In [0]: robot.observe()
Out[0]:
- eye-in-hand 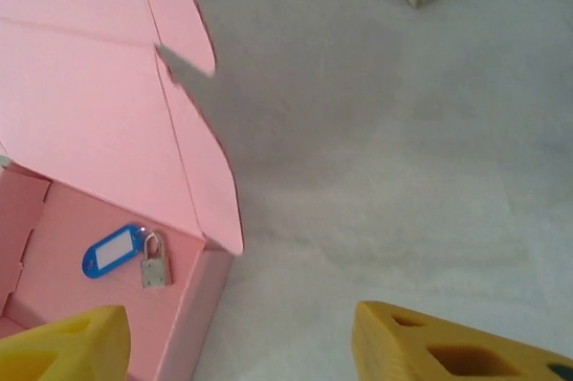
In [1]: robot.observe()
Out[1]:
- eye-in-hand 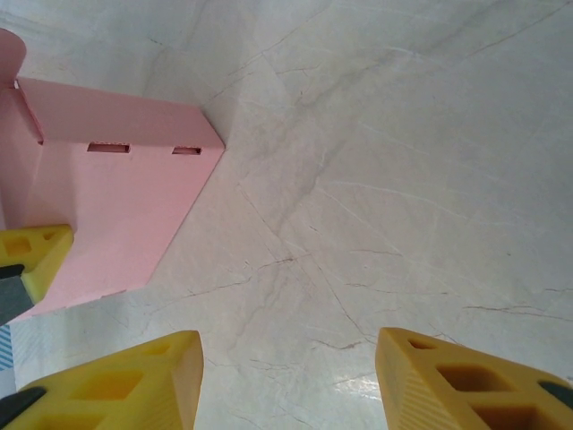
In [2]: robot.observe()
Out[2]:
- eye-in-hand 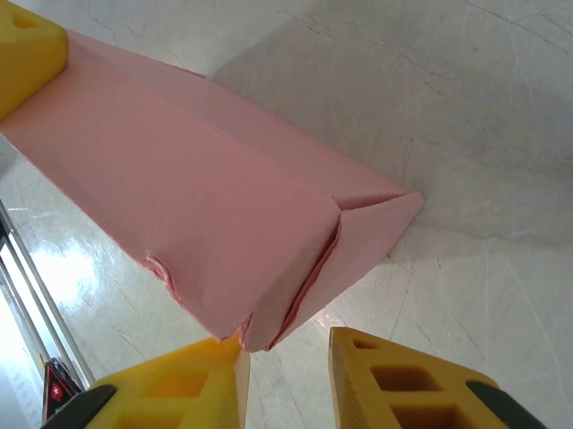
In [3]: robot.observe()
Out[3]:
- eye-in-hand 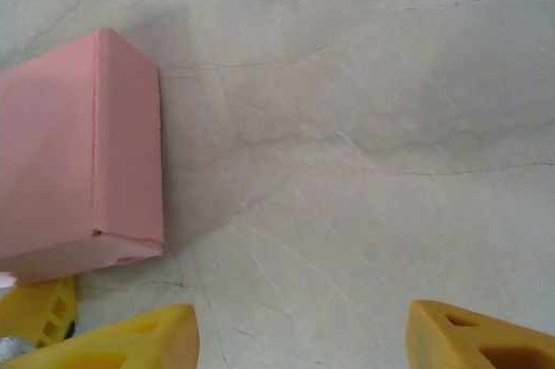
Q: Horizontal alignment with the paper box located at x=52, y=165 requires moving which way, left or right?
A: Left
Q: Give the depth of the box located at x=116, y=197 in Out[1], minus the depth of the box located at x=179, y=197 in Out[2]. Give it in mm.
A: 106mm
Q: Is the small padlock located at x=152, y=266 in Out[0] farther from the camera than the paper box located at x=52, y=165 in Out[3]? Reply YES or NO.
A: YES
